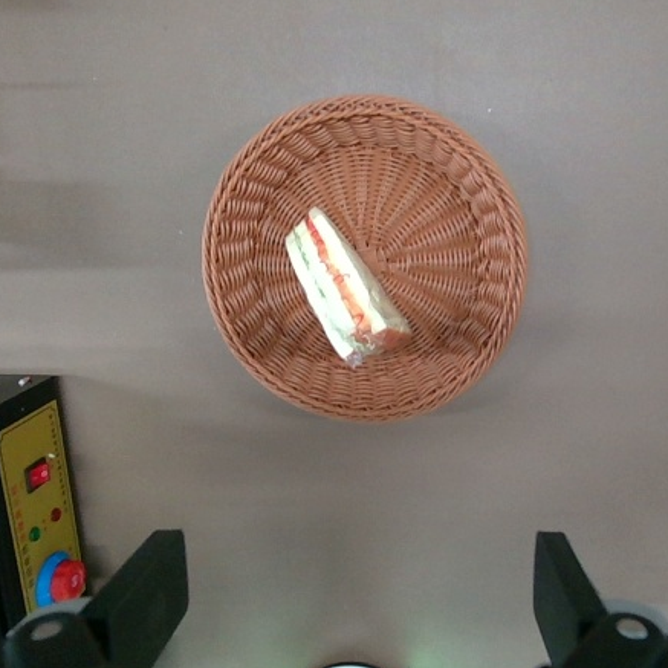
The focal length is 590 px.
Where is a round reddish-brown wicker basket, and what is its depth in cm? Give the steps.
Location: (454, 170)
Edges: (202, 258), (526, 258)
Size in pixels = 526 - 202 = 324 px
Physical size ≈ 29.1 cm
Depth = focal length × physical size / size in pixels = 590 × 29.1 / 324 = 53.0 cm
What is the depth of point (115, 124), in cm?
55.7
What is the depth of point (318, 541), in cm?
66.6
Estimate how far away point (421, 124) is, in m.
0.503
